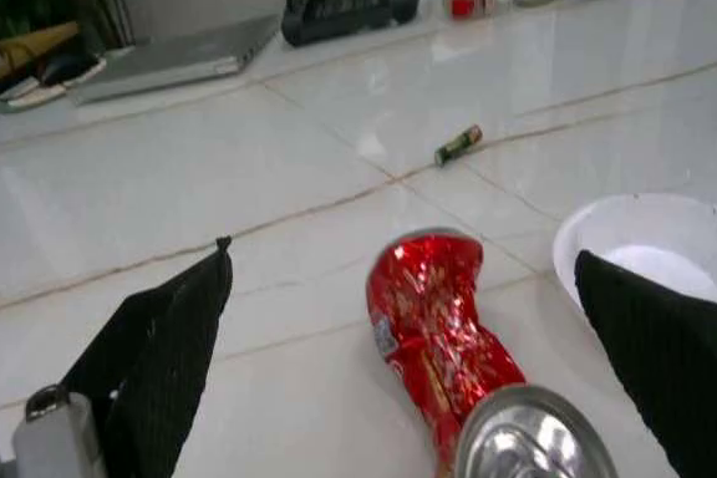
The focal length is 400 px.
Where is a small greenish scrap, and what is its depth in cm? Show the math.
Location: (458, 146)
Edge pixels: (435, 161), (481, 131)
Size in pixels = √((481 - 435)² + (161 - 131)²) = 55 px
Physical size ≈ 4.3 cm
Depth = focal length · physical size / size in pixels = 400 · 4.3 / 55 = 31.3 cm
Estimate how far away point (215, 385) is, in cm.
22.0
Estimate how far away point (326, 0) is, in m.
0.602
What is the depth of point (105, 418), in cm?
7.0
